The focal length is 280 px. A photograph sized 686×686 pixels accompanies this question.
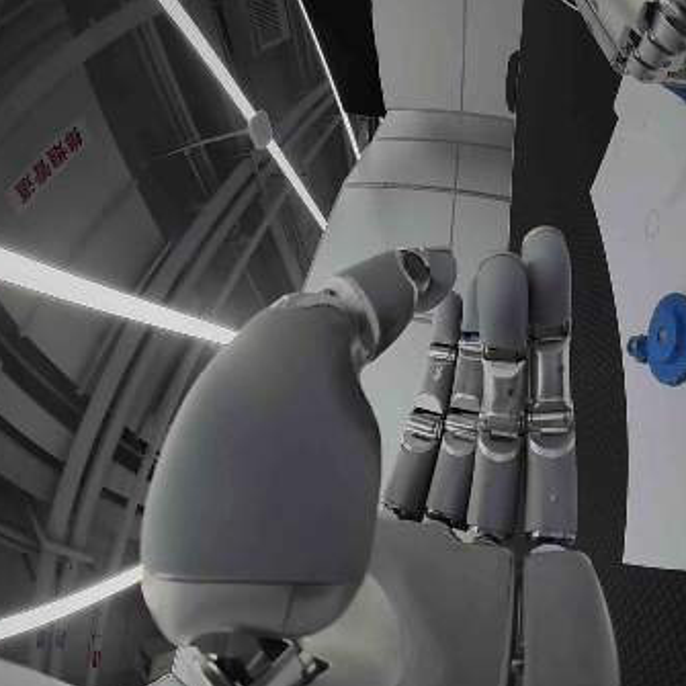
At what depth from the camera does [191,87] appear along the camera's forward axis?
2.143 metres

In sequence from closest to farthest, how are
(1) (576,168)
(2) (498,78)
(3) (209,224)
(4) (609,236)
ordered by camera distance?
(4) (609,236), (1) (576,168), (2) (498,78), (3) (209,224)

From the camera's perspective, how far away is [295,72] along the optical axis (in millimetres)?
3374

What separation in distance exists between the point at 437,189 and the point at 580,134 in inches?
68.31

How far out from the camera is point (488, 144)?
6.492 feet

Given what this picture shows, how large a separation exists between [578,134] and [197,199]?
285.4cm

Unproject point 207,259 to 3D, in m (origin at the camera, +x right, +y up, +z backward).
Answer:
(-1.081, 0.538, -2.060)

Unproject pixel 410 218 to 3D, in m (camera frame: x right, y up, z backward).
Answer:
(0.458, 0.697, -1.820)

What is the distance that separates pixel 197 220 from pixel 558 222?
224.5 cm

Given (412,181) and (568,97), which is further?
(412,181)

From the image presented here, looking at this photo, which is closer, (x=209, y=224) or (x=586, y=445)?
(x=586, y=445)

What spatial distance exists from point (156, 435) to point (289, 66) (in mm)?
4022

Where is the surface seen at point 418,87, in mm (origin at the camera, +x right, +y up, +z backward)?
(563, 1641, -1820)

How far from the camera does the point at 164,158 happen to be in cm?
209.8

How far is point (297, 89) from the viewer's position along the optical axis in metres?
3.526

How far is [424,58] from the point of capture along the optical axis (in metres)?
1.585

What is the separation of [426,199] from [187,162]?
2.223m

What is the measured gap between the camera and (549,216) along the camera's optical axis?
465mm

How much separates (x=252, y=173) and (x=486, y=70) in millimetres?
2050

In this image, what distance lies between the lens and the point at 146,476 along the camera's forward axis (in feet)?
6.250

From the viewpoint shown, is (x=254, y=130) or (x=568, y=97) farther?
(x=254, y=130)

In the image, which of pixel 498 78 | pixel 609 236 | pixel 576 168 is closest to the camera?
pixel 609 236

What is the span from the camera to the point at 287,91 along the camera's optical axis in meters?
3.401
